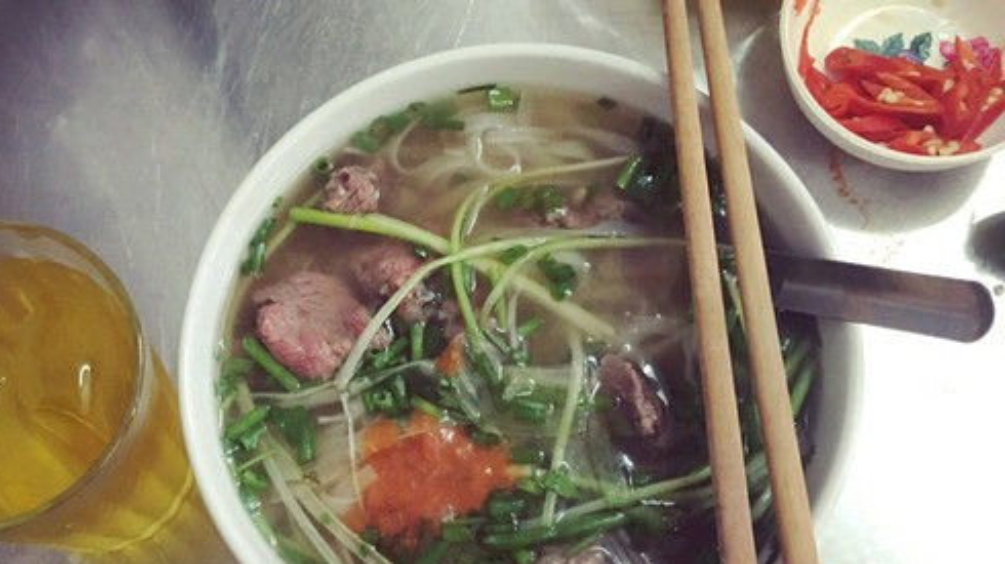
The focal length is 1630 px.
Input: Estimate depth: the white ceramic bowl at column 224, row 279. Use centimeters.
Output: About 46.1 cm.
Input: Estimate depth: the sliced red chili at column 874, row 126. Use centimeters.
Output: About 52.1 cm.
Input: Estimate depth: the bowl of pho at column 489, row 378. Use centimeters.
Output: About 46.3 cm.
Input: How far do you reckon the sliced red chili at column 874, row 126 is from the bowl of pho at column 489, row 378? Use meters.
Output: About 0.160 m.
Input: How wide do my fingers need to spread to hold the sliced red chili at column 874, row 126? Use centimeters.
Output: About 0.9 cm.
